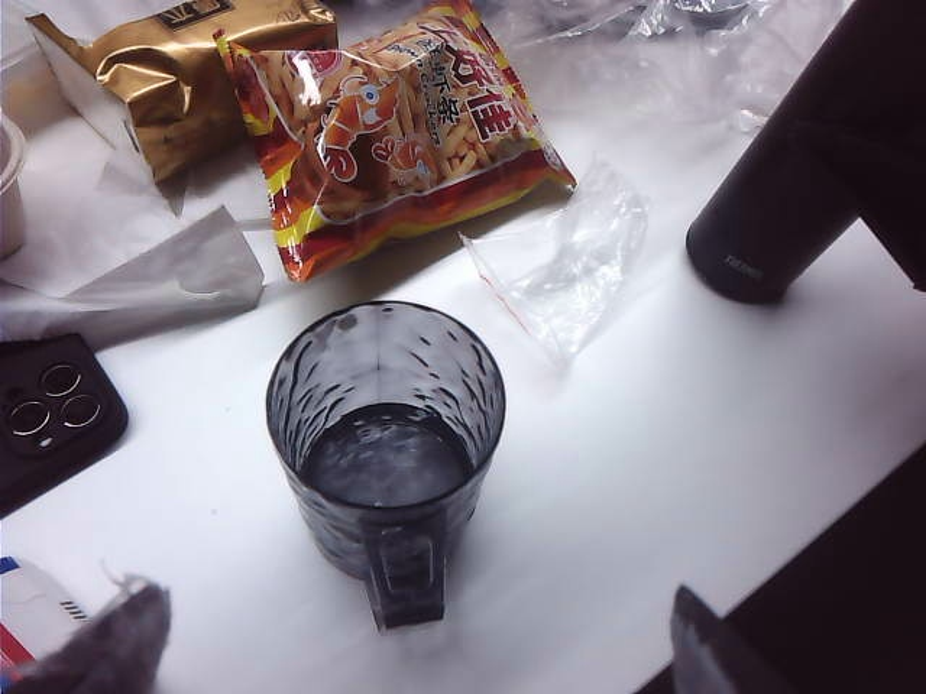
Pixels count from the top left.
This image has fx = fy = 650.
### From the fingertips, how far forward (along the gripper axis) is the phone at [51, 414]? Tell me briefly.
Estimated 16.9 cm.

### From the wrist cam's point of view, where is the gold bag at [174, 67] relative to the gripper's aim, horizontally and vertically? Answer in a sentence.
Correction is 14.8 cm left and 4.2 cm up.

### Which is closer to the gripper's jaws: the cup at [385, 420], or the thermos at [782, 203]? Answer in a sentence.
Go with the cup.

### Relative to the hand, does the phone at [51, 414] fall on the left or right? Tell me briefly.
My answer: left.

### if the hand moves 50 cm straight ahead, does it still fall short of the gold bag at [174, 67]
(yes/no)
no

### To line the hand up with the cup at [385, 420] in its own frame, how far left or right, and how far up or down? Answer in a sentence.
Move the gripper 3.3 cm left and 9.2 cm down.

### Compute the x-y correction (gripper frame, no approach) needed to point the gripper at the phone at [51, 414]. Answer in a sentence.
Shift 17.5 cm left and 8.3 cm down.

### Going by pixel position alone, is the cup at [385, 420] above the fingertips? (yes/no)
Yes.

